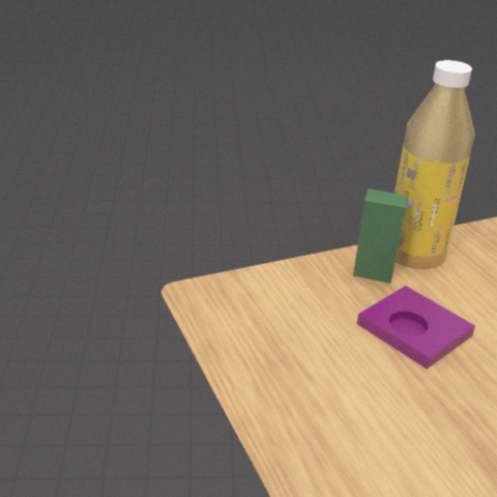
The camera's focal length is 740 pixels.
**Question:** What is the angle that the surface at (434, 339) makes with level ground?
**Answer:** 0 deg

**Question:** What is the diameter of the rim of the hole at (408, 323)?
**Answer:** 3.3 centimetres

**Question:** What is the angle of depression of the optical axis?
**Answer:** 33 deg

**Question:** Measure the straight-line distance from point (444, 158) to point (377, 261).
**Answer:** 10.9 centimetres

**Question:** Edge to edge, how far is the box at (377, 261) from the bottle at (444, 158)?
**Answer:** 1.4 centimetres

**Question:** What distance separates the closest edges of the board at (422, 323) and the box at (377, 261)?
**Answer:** 1.9 centimetres

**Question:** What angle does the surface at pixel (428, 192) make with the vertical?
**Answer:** 0 deg

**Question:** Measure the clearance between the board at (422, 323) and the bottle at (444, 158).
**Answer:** 4.7 centimetres

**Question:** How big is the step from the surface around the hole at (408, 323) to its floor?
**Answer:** 0.8 centimetres

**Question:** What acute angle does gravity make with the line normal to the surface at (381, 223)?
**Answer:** 90 deg

